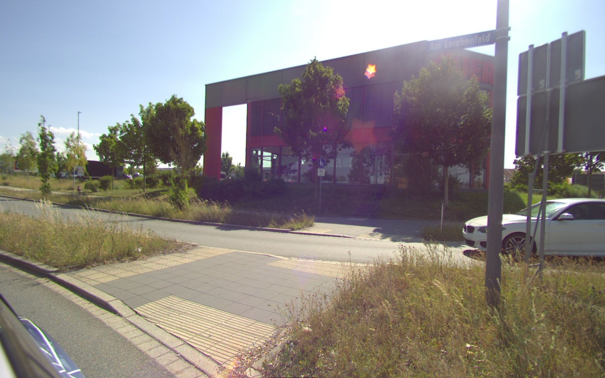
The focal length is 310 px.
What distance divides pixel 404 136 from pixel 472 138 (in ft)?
12.6

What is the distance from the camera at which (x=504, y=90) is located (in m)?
3.29

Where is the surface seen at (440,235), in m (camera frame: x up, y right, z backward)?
(-1.55, 4.79, -10.52)

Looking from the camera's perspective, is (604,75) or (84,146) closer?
(604,75)

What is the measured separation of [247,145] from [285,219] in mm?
20627

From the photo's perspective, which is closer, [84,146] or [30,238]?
[30,238]

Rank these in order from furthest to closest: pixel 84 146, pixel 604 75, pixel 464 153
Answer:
pixel 84 146
pixel 464 153
pixel 604 75

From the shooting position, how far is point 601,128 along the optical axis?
3856mm

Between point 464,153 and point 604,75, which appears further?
point 464,153

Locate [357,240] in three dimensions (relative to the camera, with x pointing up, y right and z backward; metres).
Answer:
(-1.66, 1.95, -10.25)

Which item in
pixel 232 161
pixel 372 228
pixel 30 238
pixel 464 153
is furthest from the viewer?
pixel 232 161

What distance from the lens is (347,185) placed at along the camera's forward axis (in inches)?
1034

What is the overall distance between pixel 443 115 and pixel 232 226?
37.1 ft

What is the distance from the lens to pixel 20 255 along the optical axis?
20.1 feet

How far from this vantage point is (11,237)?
6.45 m

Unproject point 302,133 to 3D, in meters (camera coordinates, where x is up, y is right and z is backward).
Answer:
(3.44, 0.33, -20.48)

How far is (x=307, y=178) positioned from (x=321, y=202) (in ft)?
29.8

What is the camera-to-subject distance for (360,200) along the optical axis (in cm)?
2036

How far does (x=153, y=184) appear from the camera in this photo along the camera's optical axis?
34.4 metres

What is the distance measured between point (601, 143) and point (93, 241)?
28.1 ft

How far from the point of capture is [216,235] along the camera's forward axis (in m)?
10.4

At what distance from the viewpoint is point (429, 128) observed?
51.0 feet

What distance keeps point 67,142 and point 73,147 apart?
2.78 feet
